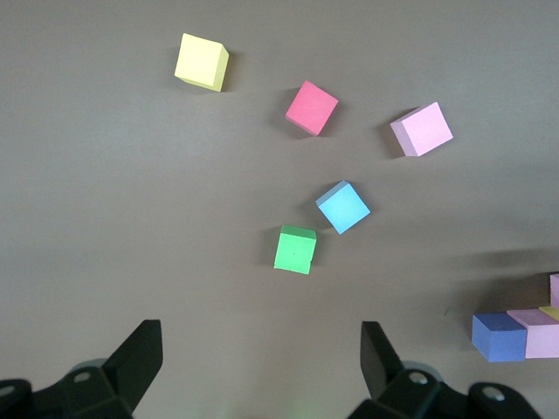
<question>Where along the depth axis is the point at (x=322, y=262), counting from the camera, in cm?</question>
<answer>62.3 centimetres from the camera.</answer>
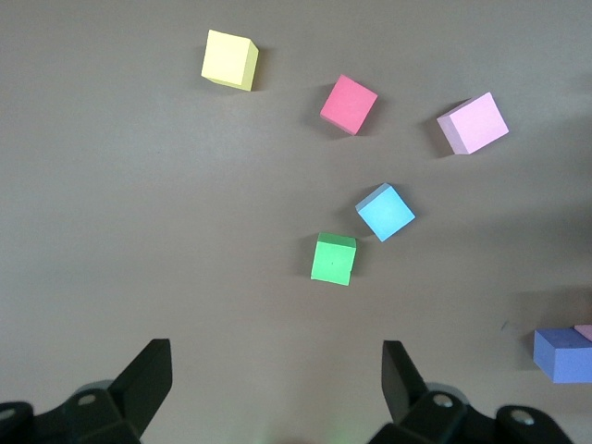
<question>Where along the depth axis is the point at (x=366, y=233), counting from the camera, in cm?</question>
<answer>59.5 centimetres from the camera.</answer>
